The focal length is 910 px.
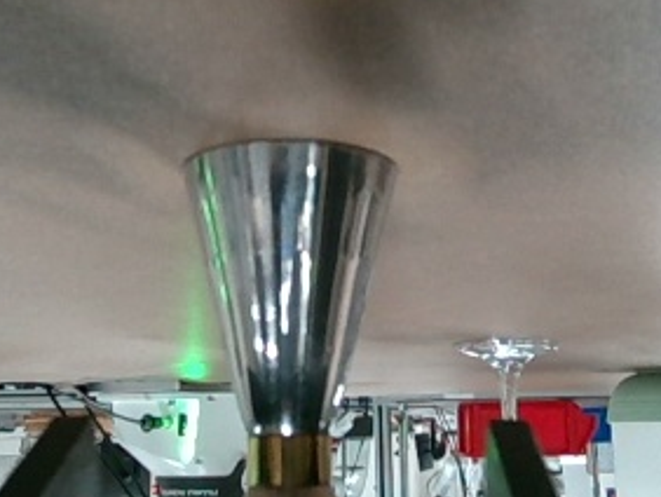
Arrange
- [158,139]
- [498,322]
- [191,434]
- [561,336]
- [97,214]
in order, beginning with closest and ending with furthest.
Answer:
[158,139], [97,214], [498,322], [561,336], [191,434]

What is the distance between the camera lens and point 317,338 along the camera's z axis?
0.542 ft

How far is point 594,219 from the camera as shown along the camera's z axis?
22.4 centimetres

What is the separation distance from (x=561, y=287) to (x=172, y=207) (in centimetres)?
18.2

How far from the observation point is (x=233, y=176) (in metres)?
0.161

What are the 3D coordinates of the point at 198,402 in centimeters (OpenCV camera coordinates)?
(-16.7, 19.1, 117.8)

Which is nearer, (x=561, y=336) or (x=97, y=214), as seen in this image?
(x=97, y=214)

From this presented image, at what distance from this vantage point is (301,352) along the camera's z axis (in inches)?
6.47

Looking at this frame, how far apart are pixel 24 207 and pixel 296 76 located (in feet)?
0.327

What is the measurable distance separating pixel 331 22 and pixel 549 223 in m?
0.132

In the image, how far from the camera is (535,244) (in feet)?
0.839

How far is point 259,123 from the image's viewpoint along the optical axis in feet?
0.477

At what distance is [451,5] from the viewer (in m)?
0.103

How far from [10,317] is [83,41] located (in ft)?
1.063

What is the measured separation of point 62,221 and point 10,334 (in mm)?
292

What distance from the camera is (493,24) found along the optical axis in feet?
0.357

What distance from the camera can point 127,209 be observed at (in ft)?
0.674

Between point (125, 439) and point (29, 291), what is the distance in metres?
0.924

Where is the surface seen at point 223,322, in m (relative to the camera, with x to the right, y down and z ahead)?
(-0.020, 0.013, 0.172)

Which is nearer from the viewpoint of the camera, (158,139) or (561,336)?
(158,139)

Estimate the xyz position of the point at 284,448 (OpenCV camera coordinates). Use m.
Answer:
(-0.008, 0.034, 0.162)

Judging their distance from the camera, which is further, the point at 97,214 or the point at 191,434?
the point at 191,434

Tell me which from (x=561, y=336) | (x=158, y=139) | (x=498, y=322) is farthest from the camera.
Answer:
(x=561, y=336)
